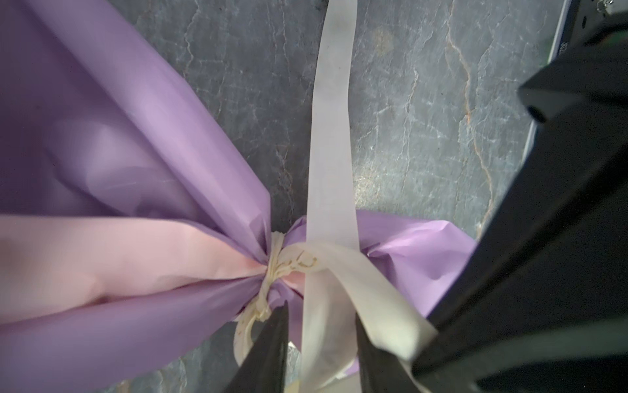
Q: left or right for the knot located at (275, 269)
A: left
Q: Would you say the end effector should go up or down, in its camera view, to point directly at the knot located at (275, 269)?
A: up
